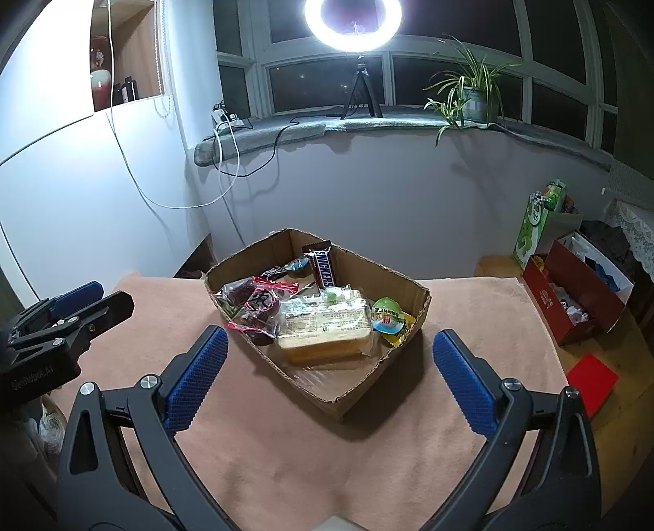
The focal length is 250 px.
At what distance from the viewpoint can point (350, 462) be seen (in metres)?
0.18

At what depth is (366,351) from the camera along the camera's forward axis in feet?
0.85

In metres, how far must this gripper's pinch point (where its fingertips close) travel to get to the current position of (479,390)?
0.08

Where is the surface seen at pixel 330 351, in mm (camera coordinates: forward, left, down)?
(255, -2, 99)

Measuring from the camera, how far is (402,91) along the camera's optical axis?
3.638 ft

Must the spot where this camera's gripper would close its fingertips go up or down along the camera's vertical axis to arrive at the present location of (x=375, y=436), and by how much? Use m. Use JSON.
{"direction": "down", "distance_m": 0.135}

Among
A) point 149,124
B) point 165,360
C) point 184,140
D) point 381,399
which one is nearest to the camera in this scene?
point 381,399

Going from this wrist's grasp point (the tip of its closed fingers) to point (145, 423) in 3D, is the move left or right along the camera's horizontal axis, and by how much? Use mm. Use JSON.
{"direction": "left", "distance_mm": 53}

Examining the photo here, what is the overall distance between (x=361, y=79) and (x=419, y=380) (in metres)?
0.73

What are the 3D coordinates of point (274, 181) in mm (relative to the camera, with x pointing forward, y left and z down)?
(711, 160, -226)

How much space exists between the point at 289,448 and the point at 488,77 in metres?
0.82

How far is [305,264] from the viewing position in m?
0.38

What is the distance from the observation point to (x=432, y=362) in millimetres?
254

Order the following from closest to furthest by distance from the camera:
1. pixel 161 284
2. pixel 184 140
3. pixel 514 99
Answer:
pixel 161 284, pixel 184 140, pixel 514 99

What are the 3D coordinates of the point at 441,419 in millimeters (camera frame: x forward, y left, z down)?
(197, -113, 163)

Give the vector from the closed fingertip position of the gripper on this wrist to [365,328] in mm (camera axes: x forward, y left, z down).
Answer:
(130, -38, 39)

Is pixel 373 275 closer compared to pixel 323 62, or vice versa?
pixel 373 275

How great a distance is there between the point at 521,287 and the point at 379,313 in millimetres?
249

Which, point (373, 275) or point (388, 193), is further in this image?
point (388, 193)

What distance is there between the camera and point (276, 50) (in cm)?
100.4

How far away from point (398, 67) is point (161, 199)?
4.173 feet

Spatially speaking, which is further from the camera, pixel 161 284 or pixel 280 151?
pixel 280 151

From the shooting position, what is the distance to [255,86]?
3.666 feet

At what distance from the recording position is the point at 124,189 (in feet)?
1.47

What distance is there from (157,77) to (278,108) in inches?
34.18

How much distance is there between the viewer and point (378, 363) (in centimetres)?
19.5

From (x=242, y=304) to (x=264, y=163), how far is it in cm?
51.0
